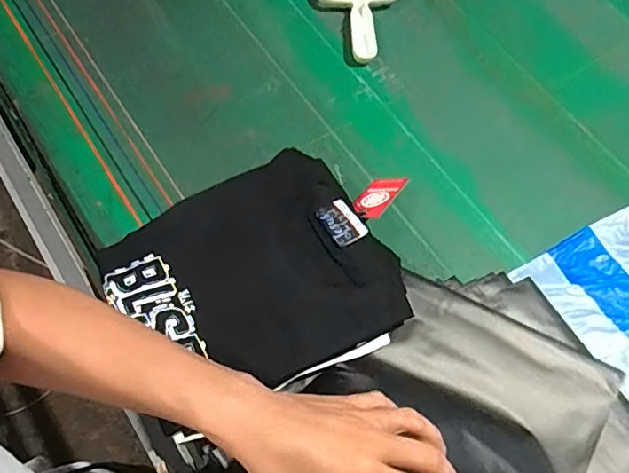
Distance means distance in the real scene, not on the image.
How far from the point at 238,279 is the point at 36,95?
1.381 feet

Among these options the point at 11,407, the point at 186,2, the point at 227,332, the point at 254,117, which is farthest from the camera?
the point at 11,407

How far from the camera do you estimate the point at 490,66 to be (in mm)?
808

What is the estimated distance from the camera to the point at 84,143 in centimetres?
70.5

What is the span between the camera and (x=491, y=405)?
57.9 cm

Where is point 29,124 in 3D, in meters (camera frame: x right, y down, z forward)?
(-0.395, -0.154, 0.732)

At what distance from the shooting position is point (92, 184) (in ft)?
2.248

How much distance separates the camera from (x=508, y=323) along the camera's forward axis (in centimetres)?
63.1

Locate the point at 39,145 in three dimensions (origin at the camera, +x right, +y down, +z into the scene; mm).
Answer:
(-372, -123, 713)

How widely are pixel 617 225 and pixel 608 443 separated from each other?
246 mm

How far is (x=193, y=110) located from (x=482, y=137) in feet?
1.251

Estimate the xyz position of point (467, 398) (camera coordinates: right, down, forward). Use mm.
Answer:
(158, 171, 580)

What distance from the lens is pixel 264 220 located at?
0.593 m

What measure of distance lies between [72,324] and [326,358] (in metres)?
0.274

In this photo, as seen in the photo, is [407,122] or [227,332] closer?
[227,332]

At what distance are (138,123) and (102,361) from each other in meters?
0.460

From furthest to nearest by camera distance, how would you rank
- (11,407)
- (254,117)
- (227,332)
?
1. (11,407)
2. (254,117)
3. (227,332)

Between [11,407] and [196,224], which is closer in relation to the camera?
[196,224]

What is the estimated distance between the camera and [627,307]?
25.51 inches

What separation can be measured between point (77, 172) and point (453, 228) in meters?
0.485

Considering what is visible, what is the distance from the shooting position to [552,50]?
0.837 meters

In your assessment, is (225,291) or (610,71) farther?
(610,71)

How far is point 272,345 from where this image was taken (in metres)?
0.543
